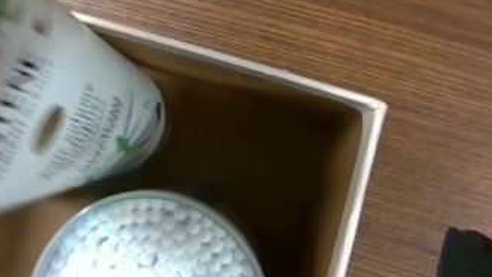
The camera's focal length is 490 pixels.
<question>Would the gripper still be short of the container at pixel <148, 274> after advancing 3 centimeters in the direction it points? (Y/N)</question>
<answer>Y</answer>
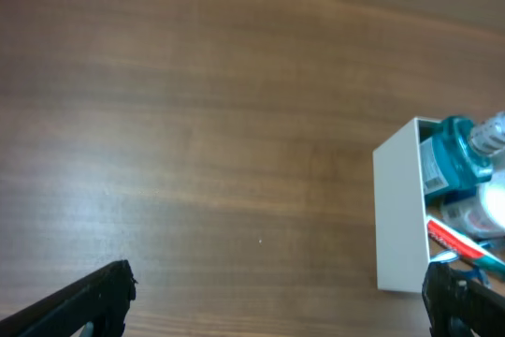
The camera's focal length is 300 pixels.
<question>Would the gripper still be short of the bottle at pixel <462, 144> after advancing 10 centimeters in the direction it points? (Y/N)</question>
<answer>Y</answer>
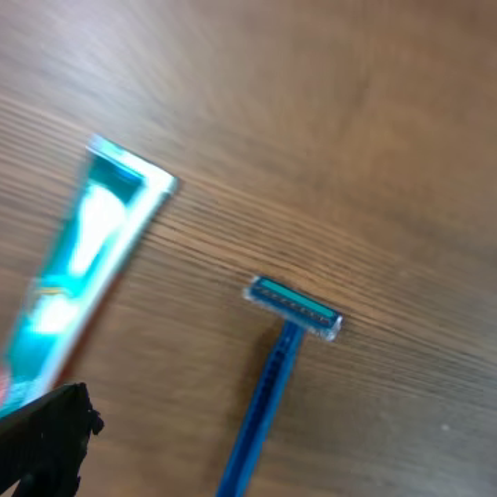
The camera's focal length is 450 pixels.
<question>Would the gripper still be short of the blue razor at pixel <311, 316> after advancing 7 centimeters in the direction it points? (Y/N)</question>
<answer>Y</answer>
